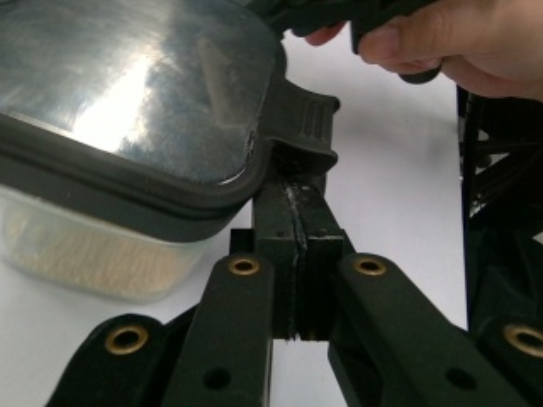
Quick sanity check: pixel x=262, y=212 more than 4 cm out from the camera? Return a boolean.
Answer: True
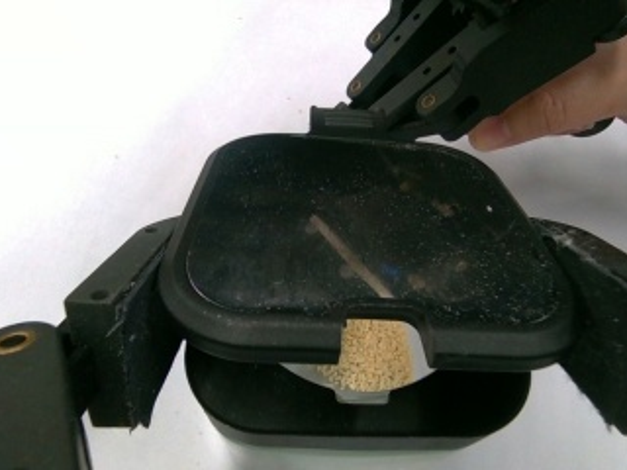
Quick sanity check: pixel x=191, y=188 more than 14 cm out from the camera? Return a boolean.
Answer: True
